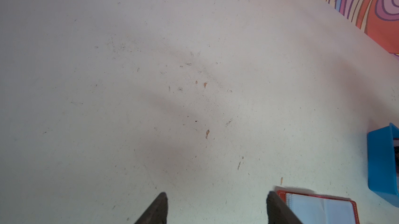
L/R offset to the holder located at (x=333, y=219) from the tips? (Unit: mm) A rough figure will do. 167 to the right
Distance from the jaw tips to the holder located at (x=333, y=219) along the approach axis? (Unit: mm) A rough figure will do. 75
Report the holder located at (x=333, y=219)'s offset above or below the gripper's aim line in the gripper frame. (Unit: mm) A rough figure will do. 143 down
